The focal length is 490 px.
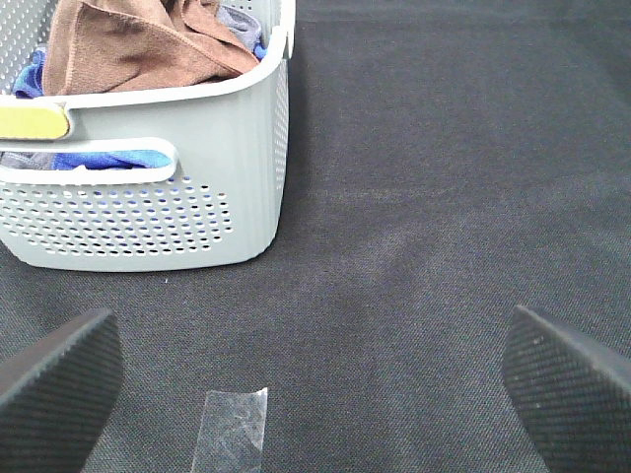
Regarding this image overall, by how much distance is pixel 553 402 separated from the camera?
101 mm

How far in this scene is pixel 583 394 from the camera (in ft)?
0.301

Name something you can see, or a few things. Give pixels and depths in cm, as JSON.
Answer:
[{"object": "grey perforated basket", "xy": [178, 218], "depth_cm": 35.8}, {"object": "reddish-brown towel", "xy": [139, 44], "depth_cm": 44.5}]

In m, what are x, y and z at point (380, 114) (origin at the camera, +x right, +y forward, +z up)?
(0.076, 0.558, 0.115)

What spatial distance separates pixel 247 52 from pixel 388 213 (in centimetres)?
21.9

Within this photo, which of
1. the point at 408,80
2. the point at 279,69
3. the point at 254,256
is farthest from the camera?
the point at 408,80

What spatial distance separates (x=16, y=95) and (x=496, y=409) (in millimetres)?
490

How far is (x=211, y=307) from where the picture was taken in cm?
39.9

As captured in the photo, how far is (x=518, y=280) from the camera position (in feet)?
1.365

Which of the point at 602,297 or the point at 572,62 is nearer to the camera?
the point at 602,297

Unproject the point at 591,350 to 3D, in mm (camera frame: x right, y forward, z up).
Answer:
(54, 95, -26)

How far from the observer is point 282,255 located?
0.432m

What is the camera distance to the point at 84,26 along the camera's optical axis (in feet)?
1.411

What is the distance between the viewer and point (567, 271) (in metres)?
0.422

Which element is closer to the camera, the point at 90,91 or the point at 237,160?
the point at 237,160

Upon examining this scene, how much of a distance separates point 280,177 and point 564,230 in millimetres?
265

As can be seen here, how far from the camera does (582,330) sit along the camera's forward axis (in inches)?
15.54

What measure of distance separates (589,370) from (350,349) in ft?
0.973
